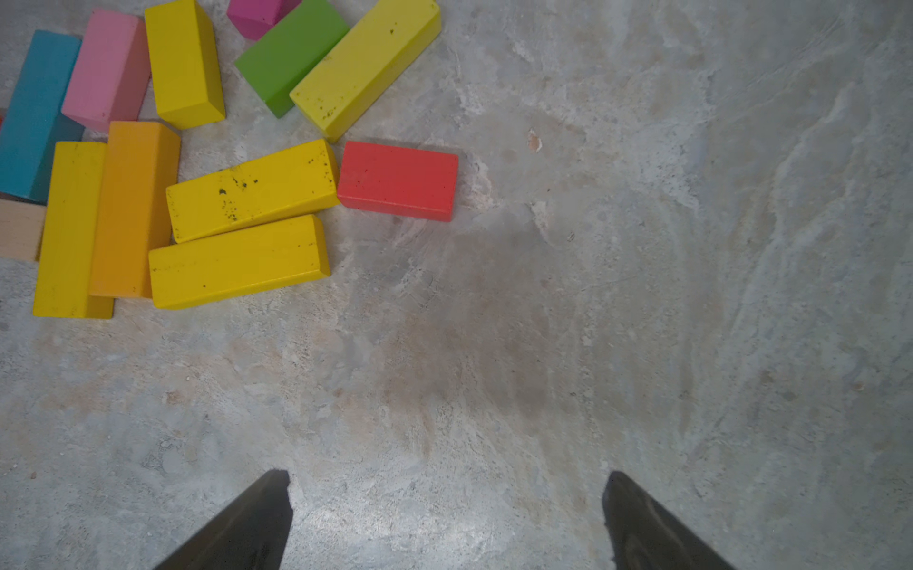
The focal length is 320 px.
The longest visible dimension of the red block is 6 cm.
